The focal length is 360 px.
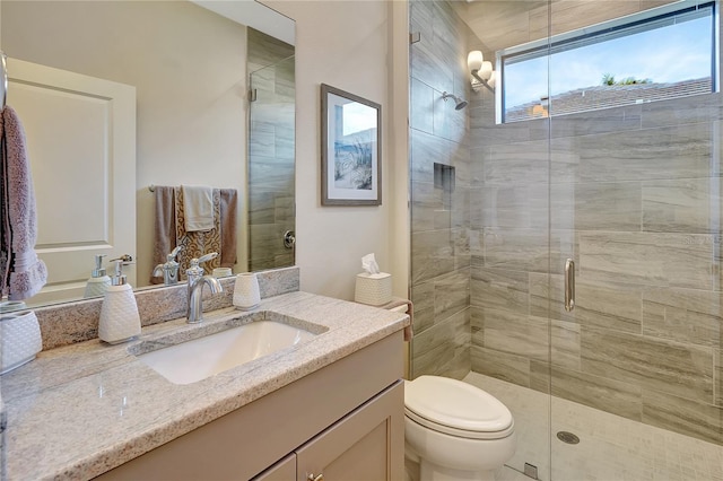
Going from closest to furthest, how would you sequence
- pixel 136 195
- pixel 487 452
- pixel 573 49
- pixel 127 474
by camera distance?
pixel 127 474 → pixel 136 195 → pixel 487 452 → pixel 573 49

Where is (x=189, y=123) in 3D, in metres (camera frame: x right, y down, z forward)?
(-0.56, -0.38, 1.16)

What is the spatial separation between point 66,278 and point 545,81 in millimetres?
2550

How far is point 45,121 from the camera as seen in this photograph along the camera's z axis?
0.87 meters

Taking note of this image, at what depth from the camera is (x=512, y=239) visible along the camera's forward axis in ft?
7.72

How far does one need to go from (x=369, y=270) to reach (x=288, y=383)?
3.26ft

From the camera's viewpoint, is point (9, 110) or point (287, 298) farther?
point (287, 298)

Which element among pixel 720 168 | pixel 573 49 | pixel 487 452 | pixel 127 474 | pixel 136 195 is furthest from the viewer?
pixel 573 49

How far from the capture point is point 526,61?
2.25 metres

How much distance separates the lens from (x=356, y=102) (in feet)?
5.64

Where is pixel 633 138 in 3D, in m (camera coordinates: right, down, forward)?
(1.56, -0.59, 2.06)

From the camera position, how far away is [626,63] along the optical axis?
2113 millimetres

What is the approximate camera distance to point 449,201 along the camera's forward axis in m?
2.29

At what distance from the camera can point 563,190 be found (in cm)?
221

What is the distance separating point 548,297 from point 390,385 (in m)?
1.63

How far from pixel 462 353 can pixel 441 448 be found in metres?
1.18

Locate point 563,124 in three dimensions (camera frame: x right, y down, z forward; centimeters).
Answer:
(125, -72, 222)

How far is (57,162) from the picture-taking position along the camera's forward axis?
2.91ft

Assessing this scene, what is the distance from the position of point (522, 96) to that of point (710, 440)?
85.4 inches

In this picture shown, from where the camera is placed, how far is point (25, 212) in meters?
0.72

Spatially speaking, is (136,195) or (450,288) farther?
(450,288)

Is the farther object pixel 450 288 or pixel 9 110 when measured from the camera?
pixel 450 288

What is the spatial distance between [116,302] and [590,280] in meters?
2.40
